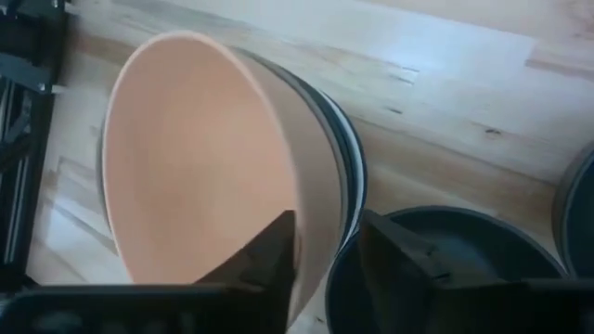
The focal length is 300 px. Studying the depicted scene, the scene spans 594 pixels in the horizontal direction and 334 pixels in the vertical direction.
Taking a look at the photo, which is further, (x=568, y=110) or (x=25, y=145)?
(x=25, y=145)

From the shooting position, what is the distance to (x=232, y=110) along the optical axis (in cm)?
16.7

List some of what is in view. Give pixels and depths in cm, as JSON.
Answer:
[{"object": "black bowl", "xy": [483, 245], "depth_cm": 22.6}]

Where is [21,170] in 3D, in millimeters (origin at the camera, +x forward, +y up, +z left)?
(442, -3, 409)

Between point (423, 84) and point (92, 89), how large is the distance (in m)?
0.412

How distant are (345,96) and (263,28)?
112mm

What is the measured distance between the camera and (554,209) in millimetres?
204

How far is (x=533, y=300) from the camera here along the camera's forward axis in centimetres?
3.6

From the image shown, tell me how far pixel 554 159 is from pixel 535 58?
76mm

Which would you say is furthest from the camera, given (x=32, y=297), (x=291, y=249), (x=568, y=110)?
(x=568, y=110)

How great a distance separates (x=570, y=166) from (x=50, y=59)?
57.9 cm

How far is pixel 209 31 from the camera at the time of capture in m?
0.328

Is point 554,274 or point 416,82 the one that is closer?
point 554,274

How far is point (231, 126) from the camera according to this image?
0.564ft

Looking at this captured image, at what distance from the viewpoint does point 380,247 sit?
0.267ft

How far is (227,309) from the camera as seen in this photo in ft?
0.118

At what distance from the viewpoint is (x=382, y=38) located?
262mm

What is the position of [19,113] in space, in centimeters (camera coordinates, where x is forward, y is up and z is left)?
(43.0, 7.9, 40.2)
